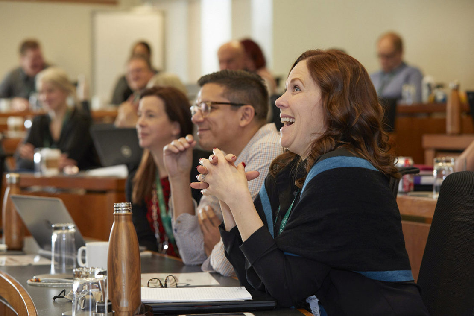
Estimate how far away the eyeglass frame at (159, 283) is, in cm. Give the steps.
Opposite edges: (147, 282), (177, 281)
True span: about 7.1 cm
Span in pixels = sqrt((177 - 147)^2 + (282 - 281)^2) = 30 px
Focal length: about 1170 px
Distance = focal length * true span / span in pixels = 1170 * 7.1 / 30 = 276.9 cm
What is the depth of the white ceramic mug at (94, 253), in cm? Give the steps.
Opposite edges: (77, 255), (107, 255)
True span: about 8.2 cm
Span in pixels = 107 - 77 = 30 px
Distance = focal length * true span / span in pixels = 1170 * 8.2 / 30 = 319.8 cm
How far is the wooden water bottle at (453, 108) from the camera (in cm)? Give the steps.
Opposite edges: (453, 81), (453, 134)
True span: about 32.5 cm
Span in pixels = 134 - 81 = 53 px
Distance = focal length * true span / span in pixels = 1170 * 32.5 / 53 = 717.5 cm
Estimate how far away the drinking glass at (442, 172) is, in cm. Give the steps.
Opposite edges: (436, 157), (436, 197)
True span: about 15.0 cm
Span in pixels = 197 - 157 = 40 px
Distance = focal length * true span / span in pixels = 1170 * 15.0 / 40 = 438.8 cm
